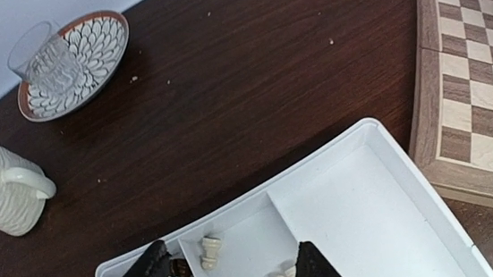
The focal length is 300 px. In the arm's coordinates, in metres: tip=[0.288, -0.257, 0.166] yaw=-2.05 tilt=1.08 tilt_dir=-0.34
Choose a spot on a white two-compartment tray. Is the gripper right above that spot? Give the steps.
White two-compartment tray: pixel (356, 198)
Spot straight below the gripper: (277, 275)
Gap right in the image ≈ 0.070 m
Gap up in the image ≈ 0.058 m
Image right, in the arm's axes = (cos(yaw), sin(yaw)) = (cos(-2.05), sin(-2.05)) = (-0.461, -0.887)
Image up, in the arm's axes = (-sin(yaw), cos(yaw)) = (0.887, -0.461)
Move = gap right × image right + gap up × image up = 0.070 × (-0.461, -0.887) + 0.058 × (0.887, -0.461) = (0.019, -0.089) m
Target = tip + move = (0.288, -0.257) + (0.019, -0.089) = (0.307, -0.346) m
Length of the move = √(0.019² + (-0.089)²) = 0.091 m
Lined up (within 0.02 m)? 0.091 ≥ 0.02, so no
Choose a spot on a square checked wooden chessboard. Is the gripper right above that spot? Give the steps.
Square checked wooden chessboard: pixel (459, 138)
Spot straight below the gripper: (277, 275)
Gap right in the image ≈ 0.170 m
Gap up in the image ≈ 0.086 m
Image right, in the arm's axes = (cos(yaw), sin(yaw)) = (cos(-2.05), sin(-2.05)) = (-0.461, -0.887)
Image up, in the arm's axes = (-sin(yaw), cos(yaw)) = (0.887, -0.461)
Move = gap right × image right + gap up × image up = 0.170 × (-0.461, -0.887) + 0.086 × (0.887, -0.461) = (-0.002, -0.190) m
Target = tip + move = (0.288, -0.257) + (-0.002, -0.190) = (0.286, -0.447) m
Length of the move = √((-0.002)² + (-0.190)²) = 0.190 m
Lined up (within 0.02 m)? 0.190 ≥ 0.02, so no
